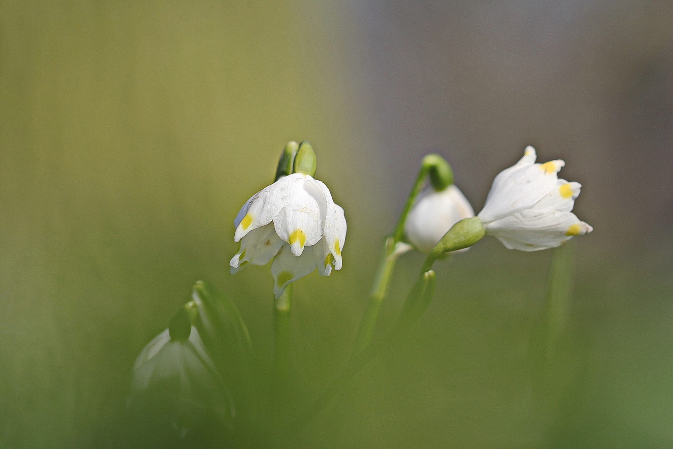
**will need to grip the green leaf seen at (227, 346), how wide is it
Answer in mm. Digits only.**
8

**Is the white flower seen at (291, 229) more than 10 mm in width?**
yes

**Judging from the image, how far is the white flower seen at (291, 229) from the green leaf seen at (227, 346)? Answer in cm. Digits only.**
2.8

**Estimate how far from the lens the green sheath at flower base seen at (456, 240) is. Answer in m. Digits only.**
0.113

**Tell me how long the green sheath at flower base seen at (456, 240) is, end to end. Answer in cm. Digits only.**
1.5

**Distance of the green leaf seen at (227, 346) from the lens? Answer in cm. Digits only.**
10.5

